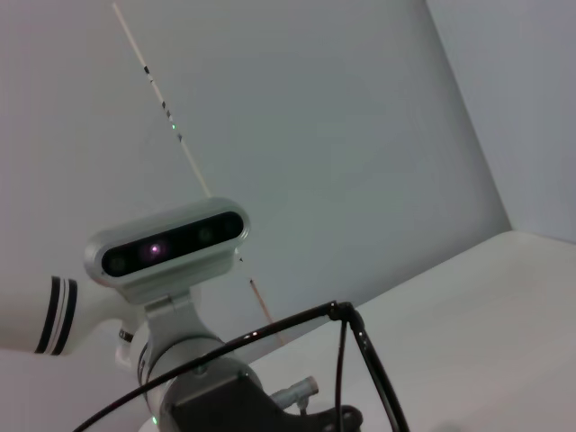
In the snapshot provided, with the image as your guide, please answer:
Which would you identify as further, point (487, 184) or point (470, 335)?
point (487, 184)

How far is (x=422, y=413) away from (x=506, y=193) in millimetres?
403

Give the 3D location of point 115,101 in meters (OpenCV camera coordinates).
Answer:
(-0.215, -0.140, 0.659)

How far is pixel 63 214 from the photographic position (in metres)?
0.679

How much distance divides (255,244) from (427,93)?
0.319 m

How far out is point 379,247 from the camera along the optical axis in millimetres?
794

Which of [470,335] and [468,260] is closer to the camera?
[470,335]

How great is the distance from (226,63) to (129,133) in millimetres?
148

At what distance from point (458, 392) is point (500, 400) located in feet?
0.151

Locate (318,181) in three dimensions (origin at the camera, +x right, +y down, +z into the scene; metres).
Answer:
(0.033, -0.050, 0.750)

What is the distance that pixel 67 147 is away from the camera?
25.91 inches

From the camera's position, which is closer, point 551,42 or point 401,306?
point 551,42

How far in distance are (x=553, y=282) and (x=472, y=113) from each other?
264 millimetres

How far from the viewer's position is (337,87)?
727 millimetres

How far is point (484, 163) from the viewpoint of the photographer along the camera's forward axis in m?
0.808

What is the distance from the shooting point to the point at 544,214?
0.743 meters

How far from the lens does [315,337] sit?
0.776 m

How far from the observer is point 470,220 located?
0.821 metres

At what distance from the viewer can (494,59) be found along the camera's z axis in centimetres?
67.7

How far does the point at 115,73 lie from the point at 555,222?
0.592 meters

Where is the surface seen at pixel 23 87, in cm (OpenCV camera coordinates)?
(-31.0, -14.9, 63.2)
